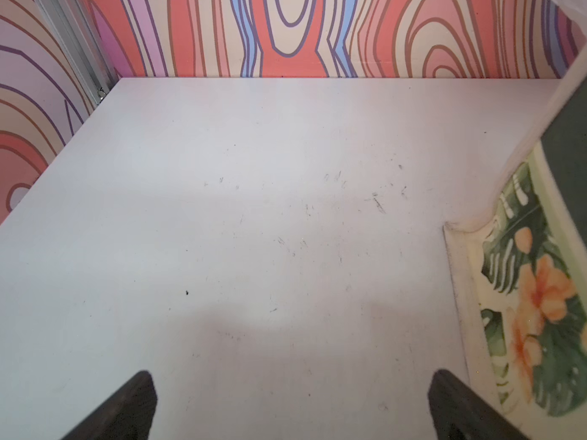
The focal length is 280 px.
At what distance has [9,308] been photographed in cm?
18.5

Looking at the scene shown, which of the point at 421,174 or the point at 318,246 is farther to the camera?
the point at 421,174

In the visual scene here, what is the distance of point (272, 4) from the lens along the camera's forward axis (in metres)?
0.355

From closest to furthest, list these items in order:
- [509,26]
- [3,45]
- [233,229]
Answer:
[233,229]
[3,45]
[509,26]

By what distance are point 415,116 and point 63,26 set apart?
0.432 meters

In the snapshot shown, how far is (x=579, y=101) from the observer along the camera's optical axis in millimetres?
124

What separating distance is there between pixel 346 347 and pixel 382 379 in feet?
0.080

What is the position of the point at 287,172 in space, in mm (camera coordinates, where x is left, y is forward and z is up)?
(5, 263, 40)

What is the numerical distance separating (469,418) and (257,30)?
0.421m

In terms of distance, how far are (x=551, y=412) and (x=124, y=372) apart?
20.5 cm

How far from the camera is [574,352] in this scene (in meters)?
0.103

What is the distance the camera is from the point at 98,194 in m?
0.249

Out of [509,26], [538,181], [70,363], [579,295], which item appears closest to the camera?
[579,295]

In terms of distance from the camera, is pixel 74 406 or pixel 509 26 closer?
pixel 74 406

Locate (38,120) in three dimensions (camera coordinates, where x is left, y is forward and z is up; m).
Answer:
(0.296, 0.331, 0.108)

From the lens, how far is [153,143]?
29.3 cm

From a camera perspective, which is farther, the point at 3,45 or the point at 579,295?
the point at 3,45

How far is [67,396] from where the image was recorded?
0.500ft

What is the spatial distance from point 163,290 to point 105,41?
375 millimetres

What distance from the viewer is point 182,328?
0.175 metres

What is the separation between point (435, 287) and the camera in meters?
0.188

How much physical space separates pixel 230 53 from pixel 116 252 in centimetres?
30.3

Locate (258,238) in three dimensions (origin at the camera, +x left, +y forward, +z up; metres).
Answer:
(0.026, 0.216, -0.014)
